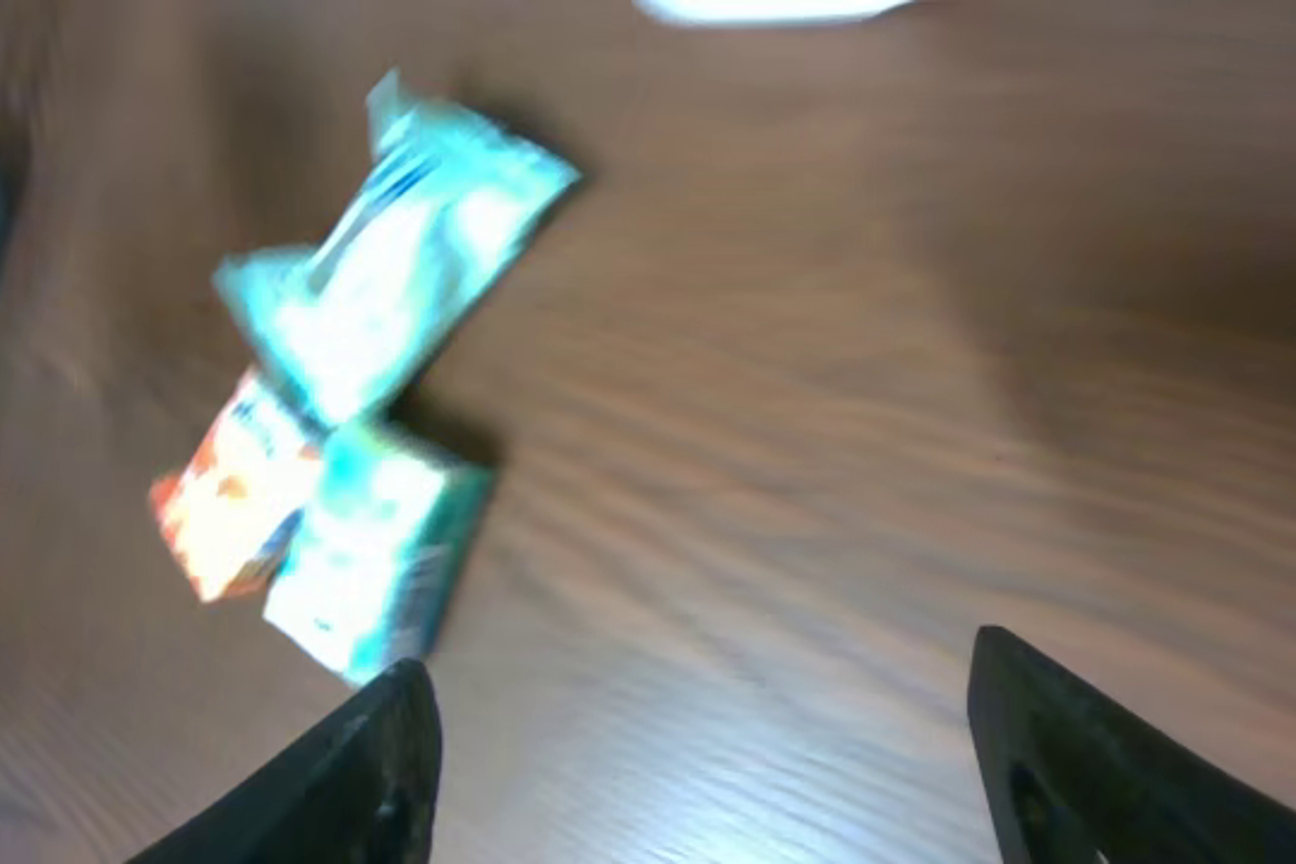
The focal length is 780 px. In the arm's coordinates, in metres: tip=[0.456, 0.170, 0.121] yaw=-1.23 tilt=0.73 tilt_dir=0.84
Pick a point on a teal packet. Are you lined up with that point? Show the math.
Teal packet: at (392, 514)
Where the gripper would land if lowered vertically: (872, 645)
Gap right in the image ≈ -0.140 m
Gap up in the image ≈ 0.036 m
Image right, in the arm's axes = (cos(yaw), sin(yaw)) = (cos(-1.23), sin(-1.23)) = (0.334, -0.942)
Image up, in the arm's axes = (-sin(yaw), cos(yaw)) = (0.942, 0.334)
Move = gap right × image right + gap up × image up = -0.140 × (0.334, -0.942) + 0.036 × (0.942, 0.334) = (-0.013, 0.144) m
Target = tip + move = (0.456, 0.170) + (-0.013, 0.144) = (0.443, 0.314) m
Distance to move = √((-0.013)² + 0.144²) = 0.145 m
Lined up (within 0.02 m)? 0.145 ≥ 0.02, so no
